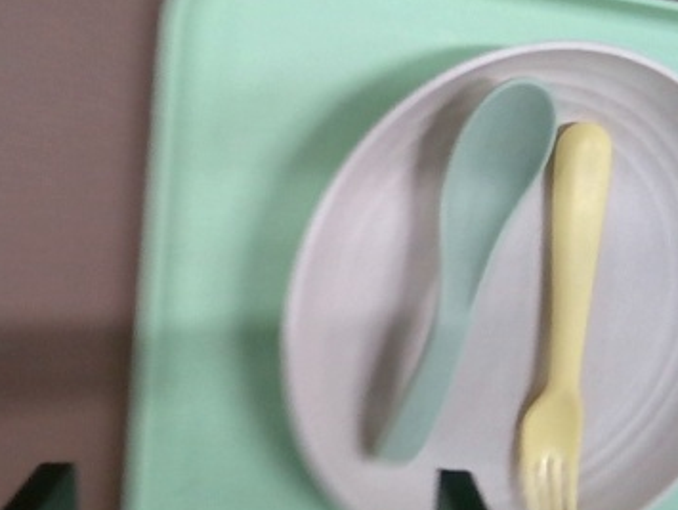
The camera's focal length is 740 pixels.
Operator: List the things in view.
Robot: A plate, a spoon, a fork, a tray, a brownish surface and dark gripper tips are in view.
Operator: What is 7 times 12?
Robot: 7 times 12 is 84.
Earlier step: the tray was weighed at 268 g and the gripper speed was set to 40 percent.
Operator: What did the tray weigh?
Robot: 268 g
Operator: In this picture, how far from the camera is pixel (58,363)? Use a full sentence.
Robot: Measured from the camera, pixel (58,363) is 244 mm away.
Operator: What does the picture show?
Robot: It shows a spoon and a fork lying on a pale plate on a mint green tray, seen from above.
Operator: Estimate the distance from the camera to pixel (304,251). Use a full sentence.
Robot: Pixel (304,251) appears at a camera distance of 241 mm.
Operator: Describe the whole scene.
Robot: A pale round plate sits on a mint green tray, holding a muted green spoon and a yellow fork. The tray rests on a brownish surface, and soft shadows fall across it. Two dark gripper tips show at the bottom edge.
Operator: camera to the plate at (677,272) distance pls
Use a full sentence.
Robot: The depth at the plate at (677,272) is 304 mm.
